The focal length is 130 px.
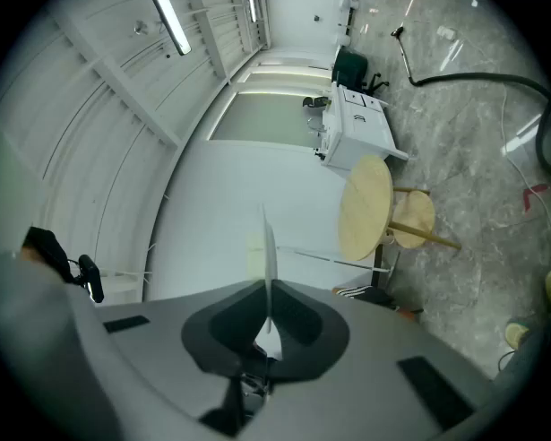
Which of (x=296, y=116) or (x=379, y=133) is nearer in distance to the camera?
(x=379, y=133)

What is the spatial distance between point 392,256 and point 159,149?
2.963 m

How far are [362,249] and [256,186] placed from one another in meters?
1.167

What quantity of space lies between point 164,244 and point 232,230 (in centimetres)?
94.4

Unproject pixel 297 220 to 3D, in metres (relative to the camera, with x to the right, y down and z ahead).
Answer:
(0.212, 0.005, 1.325)

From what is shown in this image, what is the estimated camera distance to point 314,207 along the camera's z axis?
1339mm

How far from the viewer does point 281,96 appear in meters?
1.932

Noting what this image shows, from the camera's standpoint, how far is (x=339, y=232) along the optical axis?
0.914 metres

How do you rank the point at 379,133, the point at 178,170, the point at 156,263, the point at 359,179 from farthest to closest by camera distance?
the point at 178,170 → the point at 156,263 → the point at 379,133 → the point at 359,179

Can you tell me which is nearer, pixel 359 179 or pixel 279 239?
pixel 359 179

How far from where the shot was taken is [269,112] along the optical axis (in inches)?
72.58

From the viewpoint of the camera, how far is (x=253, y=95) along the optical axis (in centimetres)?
199.3

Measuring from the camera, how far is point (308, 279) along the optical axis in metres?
1.219

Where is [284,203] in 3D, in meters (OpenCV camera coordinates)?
(0.091, -0.169, 1.367)

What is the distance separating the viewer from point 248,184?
1439mm

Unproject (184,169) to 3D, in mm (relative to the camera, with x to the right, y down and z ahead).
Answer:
(-1243, -683, 1561)

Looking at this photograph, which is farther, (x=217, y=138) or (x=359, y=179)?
(x=217, y=138)

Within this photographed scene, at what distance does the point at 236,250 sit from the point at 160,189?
1216mm

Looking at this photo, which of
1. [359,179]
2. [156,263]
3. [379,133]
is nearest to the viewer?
[359,179]

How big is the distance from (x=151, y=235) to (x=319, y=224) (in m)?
2.080

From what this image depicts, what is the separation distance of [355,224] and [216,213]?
1301 mm

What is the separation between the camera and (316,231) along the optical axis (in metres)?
1.292

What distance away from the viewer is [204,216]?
1.404 m
